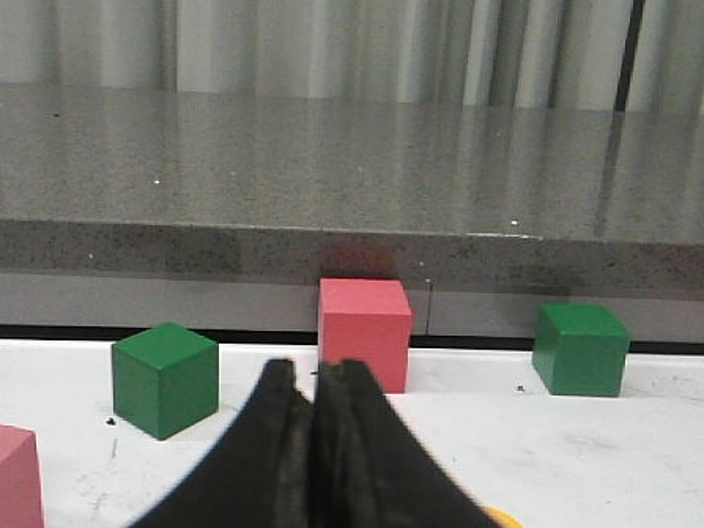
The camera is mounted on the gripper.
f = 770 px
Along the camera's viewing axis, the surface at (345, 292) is 54.3 centimeters out.
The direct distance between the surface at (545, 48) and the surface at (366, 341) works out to 79.1 centimeters.
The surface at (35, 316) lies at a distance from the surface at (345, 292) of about 23.9 centimeters.
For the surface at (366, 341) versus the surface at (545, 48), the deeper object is the surface at (545, 48).
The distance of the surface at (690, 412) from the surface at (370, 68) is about 77.8 centimeters.
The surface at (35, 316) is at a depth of 58.1 centimeters.
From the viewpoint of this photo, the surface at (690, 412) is 54.2 centimeters away.
